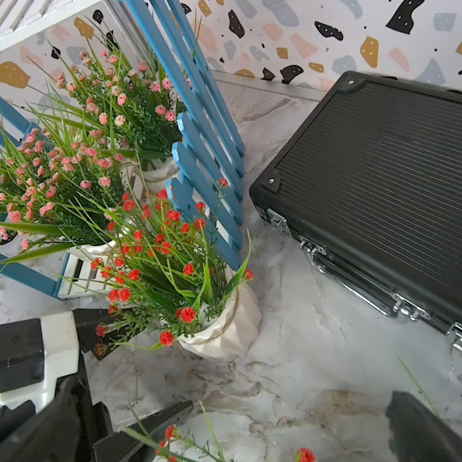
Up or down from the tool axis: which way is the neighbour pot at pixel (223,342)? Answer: Down
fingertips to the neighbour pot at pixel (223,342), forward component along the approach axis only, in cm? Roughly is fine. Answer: Approx. 17 centimeters
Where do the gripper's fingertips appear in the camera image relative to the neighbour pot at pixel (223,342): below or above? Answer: Below
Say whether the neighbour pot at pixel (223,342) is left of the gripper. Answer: Yep
